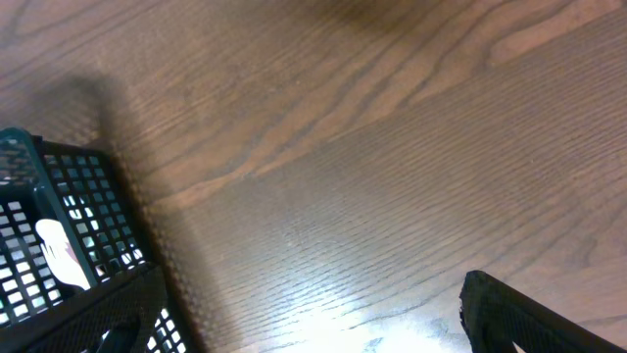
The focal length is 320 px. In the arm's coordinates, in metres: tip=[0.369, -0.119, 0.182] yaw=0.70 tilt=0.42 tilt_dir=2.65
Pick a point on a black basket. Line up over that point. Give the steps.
Black basket: at (60, 186)
Going straight down, the gripper lands at: (346, 206)
Offset right in the picture ≈ -0.221 m
Offset up in the picture ≈ 0.017 m
Picture right, in the arm's axes = (cos(yaw), sin(yaw)) = (cos(0.70), sin(0.70)) = (0.765, 0.644)
Picture up, in the arm's axes = (-sin(yaw), cos(yaw)) = (-0.644, 0.765)
Move = offset right × picture right + offset up × picture up = -0.221 × (0.765, 0.644) + 0.017 × (-0.644, 0.765) = (-0.180, -0.129) m
New position = tip + move = (0.369, -0.119) + (-0.180, -0.129) = (0.189, -0.248) m
Distance to move = √((-0.180)² + (-0.129)²) = 0.221 m
Lined up before the move (within 0.02 m)? 0.221 ≥ 0.02, so no
